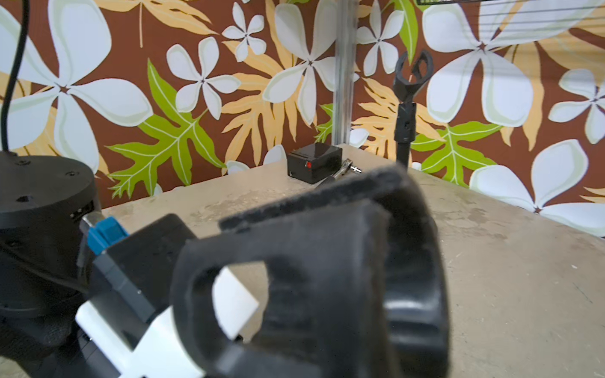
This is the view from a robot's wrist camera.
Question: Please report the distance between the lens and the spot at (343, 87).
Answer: 78.4 cm.

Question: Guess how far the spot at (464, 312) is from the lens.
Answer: 30.1 cm.

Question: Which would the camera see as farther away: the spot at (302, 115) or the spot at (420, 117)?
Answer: The spot at (302, 115).

